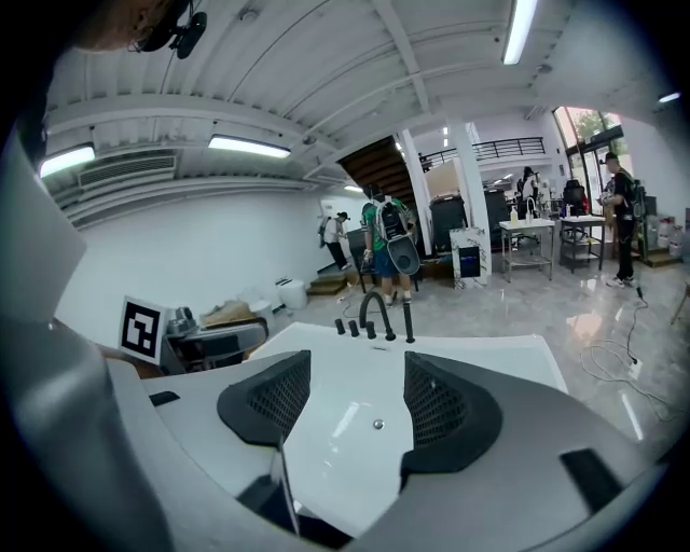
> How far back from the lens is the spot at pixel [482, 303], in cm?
163.3
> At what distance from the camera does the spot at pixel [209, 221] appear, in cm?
220.3
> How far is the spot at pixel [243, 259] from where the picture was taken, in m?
2.697
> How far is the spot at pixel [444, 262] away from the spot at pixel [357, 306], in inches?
63.5
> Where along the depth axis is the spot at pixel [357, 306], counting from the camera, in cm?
255.5
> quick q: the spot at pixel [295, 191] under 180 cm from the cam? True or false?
false
